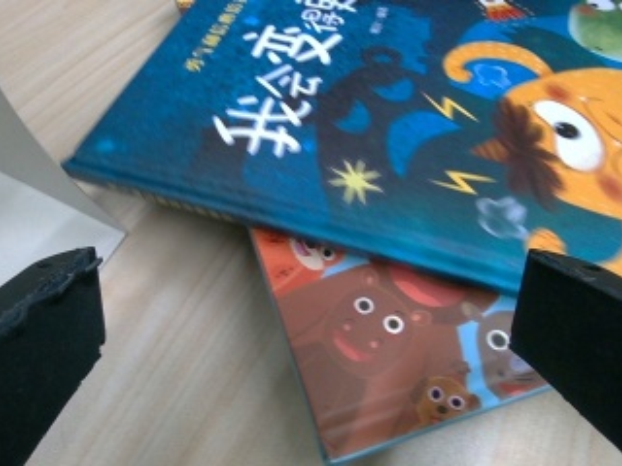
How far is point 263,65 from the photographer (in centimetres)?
17.8

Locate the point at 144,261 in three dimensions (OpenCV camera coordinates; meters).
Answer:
(-0.069, 0.012, 0.170)

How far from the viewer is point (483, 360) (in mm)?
122

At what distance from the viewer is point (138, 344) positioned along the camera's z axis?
0.498 feet

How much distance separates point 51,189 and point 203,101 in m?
0.08

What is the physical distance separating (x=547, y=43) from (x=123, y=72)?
0.21 metres

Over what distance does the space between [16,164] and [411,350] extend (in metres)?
0.17

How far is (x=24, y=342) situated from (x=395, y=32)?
0.19 metres

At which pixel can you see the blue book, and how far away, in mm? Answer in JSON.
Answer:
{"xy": [403, 127], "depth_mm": 160}

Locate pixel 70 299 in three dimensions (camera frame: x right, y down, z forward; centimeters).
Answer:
(-4.1, 1.2, 6.9)

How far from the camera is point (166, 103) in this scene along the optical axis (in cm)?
16.3

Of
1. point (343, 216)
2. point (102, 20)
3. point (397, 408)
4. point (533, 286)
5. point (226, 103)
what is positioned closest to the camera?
point (533, 286)

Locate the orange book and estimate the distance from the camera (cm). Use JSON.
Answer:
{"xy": [383, 340], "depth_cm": 12.3}

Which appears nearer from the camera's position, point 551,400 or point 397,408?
point 397,408

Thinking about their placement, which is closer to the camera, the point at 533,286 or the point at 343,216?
the point at 533,286

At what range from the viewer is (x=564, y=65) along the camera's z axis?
18.3 centimetres

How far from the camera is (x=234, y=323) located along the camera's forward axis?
0.523 feet

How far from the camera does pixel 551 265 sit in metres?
0.08

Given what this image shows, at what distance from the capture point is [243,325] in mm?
159
